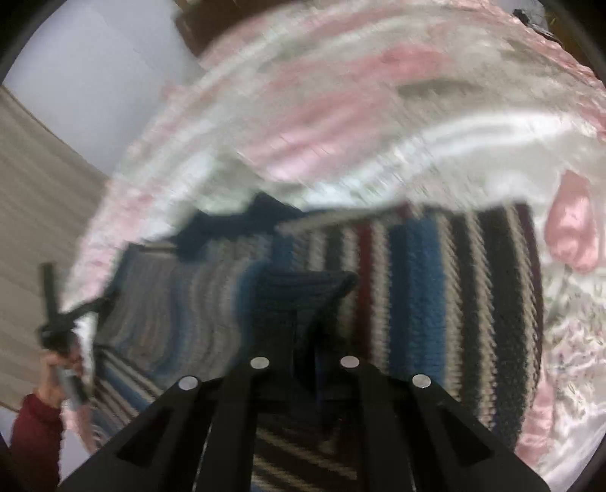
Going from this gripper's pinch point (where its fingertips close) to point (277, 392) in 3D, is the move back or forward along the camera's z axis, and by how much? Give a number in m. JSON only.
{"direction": "back", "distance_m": 0.061}

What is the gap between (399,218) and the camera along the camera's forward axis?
14.6cm

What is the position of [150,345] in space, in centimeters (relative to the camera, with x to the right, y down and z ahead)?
(-17.9, 10.3, 21.9)

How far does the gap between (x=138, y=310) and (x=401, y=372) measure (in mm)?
322

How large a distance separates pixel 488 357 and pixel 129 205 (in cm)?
71.5

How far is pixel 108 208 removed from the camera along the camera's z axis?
2.026ft

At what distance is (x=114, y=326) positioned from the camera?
0.273 meters

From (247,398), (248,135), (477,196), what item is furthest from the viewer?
(248,135)

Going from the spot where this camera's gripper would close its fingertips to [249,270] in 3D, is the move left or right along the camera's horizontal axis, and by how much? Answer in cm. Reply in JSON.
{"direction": "left", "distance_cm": 4.8}

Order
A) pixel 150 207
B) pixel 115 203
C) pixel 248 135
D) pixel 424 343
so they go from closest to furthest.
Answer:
pixel 424 343 → pixel 248 135 → pixel 150 207 → pixel 115 203

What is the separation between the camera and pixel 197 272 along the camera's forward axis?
0.746 ft

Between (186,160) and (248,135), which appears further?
(186,160)

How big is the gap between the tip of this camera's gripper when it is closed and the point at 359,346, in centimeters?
3.5

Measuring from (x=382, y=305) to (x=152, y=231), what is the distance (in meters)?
0.393

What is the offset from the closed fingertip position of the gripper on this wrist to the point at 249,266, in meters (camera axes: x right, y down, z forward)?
(-0.048, -0.029, 0.074)

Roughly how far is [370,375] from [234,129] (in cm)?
44.6

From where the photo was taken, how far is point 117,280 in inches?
12.67

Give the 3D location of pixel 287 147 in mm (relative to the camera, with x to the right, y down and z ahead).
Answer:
(-20, -142, 276)

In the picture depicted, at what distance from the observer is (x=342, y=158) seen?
0.218m

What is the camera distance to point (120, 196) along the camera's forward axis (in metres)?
0.587

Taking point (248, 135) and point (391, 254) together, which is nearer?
point (391, 254)

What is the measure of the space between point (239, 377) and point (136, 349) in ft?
0.852

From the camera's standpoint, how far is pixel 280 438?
12.5 centimetres

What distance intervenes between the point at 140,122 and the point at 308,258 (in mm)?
1891

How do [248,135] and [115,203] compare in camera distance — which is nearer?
[248,135]

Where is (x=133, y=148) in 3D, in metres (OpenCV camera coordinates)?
(-0.779, -0.505, 0.772)

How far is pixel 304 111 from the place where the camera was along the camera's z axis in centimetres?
30.2
